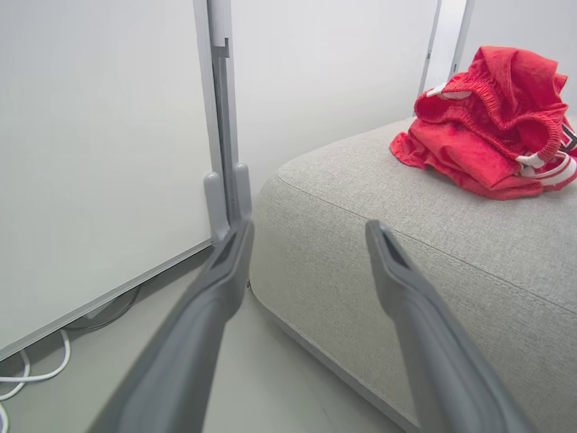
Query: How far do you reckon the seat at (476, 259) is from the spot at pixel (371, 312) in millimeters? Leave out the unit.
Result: 125
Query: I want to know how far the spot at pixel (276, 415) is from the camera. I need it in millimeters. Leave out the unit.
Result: 468
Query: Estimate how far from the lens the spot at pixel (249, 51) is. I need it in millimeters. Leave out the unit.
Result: 610
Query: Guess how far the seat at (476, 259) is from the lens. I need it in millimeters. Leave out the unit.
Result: 255
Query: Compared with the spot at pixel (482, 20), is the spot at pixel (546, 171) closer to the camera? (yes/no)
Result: yes
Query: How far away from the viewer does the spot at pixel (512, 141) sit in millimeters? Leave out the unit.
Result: 290
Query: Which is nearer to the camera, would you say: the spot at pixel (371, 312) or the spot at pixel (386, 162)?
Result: spot at pixel (371, 312)
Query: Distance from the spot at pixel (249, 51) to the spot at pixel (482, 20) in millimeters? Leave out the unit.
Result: 1060
